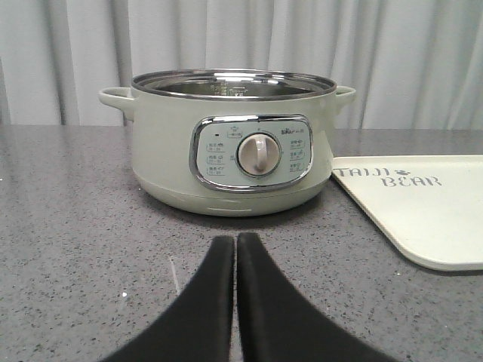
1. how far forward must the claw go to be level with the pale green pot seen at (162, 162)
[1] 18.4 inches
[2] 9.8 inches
[2] 9.8 inches
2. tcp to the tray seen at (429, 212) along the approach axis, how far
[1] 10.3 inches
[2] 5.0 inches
[1] 10.3 inches
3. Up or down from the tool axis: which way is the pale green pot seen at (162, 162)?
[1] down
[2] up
[1] down
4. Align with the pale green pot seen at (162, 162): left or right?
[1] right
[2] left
[2] left
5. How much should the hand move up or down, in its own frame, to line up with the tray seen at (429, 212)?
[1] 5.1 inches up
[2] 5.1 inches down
[2] 5.1 inches down
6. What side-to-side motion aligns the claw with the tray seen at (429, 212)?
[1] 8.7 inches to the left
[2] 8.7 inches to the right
[2] 8.7 inches to the right
